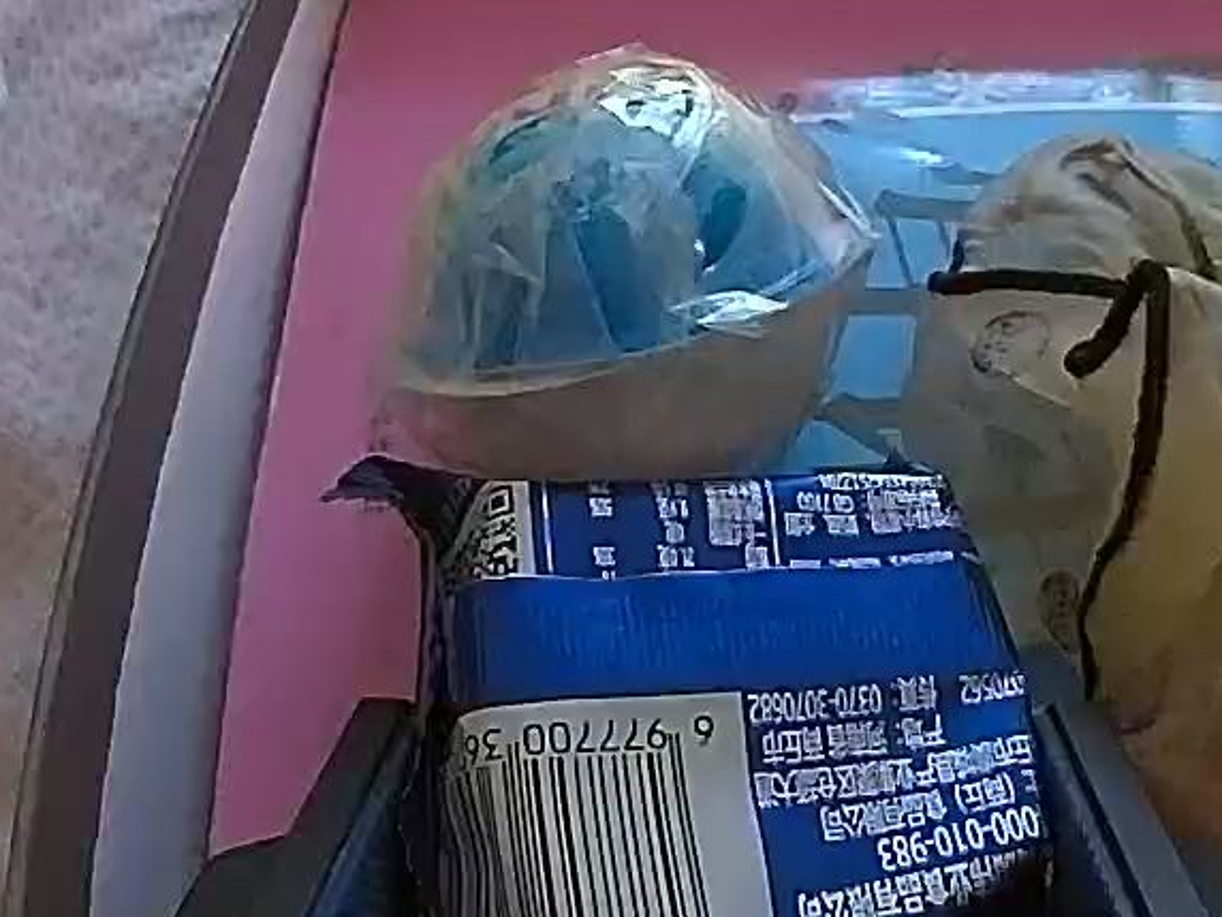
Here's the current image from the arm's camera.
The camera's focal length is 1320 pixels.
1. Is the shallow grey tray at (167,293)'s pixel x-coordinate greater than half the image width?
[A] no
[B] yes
[A] no
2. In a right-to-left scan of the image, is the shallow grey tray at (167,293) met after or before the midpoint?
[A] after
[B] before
[A] after
